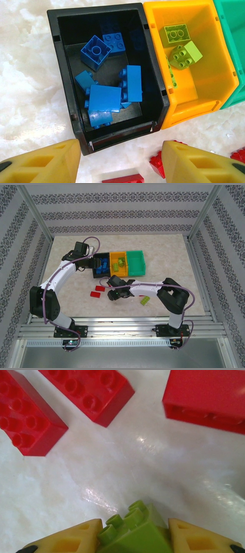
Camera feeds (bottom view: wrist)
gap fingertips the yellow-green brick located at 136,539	1.9 centimeters
